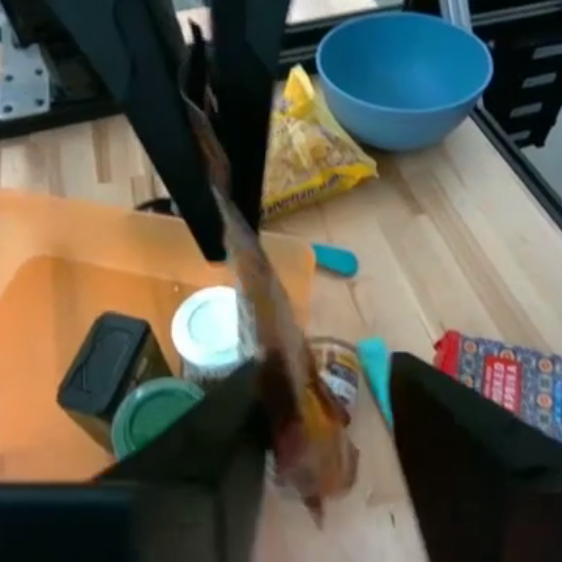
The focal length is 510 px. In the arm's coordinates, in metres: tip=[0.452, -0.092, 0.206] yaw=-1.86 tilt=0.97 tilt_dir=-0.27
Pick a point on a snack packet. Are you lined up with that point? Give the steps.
Snack packet: at (319, 164)
Spot straight below the gripper: (315, 542)
Offset right in the image ≈ 0.013 m
Offset up in the image ≈ 0.269 m
Image right, in the arm's axes = (cos(yaw), sin(yaw)) = (cos(-1.86), sin(-1.86)) = (-0.285, -0.958)
Image up, in the arm's axes = (-sin(yaw), cos(yaw)) = (0.958, -0.285)
Move = offset right × image right + offset up × image up = 0.013 × (-0.285, -0.958) + 0.269 × (0.958, -0.285) = (0.254, -0.089) m
Goal = tip + move = (0.452, -0.092) + (0.254, -0.089) = (0.706, -0.181) m
Distance to move = √(0.254² + (-0.089)²) = 0.269 m
Lined up (within 0.02 m)? 0.269 ≥ 0.02, so no
